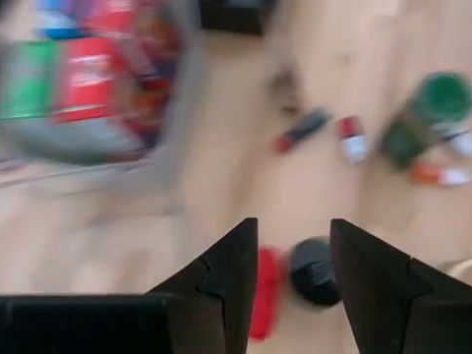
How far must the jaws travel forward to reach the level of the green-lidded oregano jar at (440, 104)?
15.0 cm

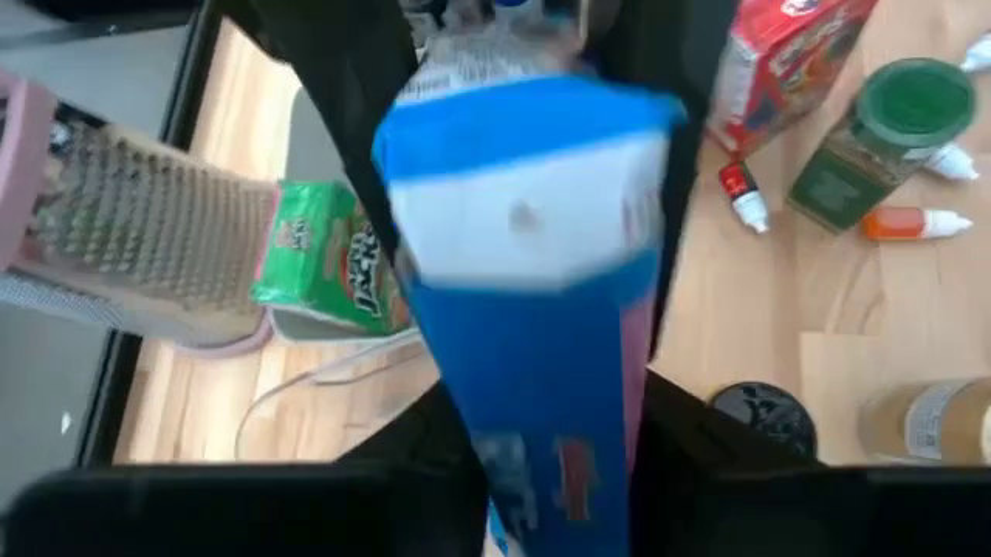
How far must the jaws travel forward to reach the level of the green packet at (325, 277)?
16.6 cm

